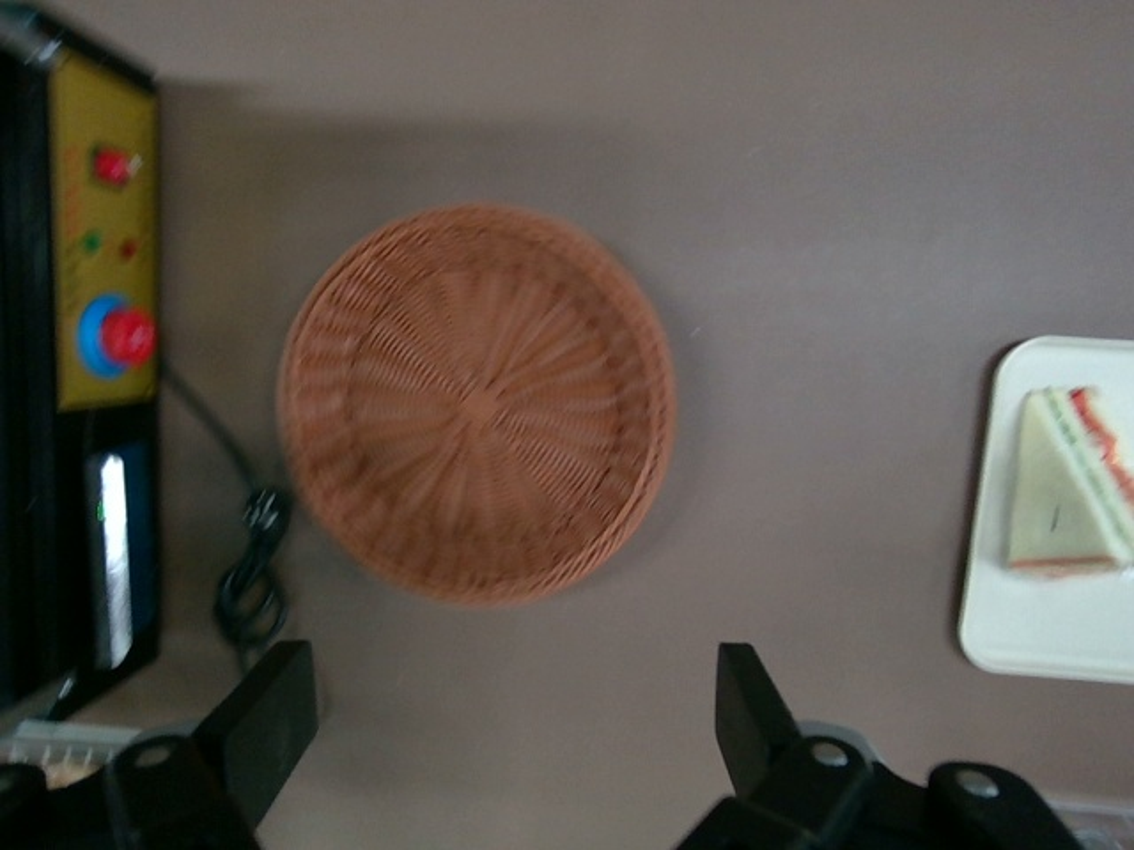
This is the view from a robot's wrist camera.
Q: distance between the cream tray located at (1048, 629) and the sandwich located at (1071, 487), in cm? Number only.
11.6
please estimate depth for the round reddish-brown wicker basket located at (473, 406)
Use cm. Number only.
54.7
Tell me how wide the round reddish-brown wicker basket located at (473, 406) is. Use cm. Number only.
29.7
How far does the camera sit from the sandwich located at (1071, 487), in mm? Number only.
524
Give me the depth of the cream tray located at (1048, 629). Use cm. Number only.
54.3
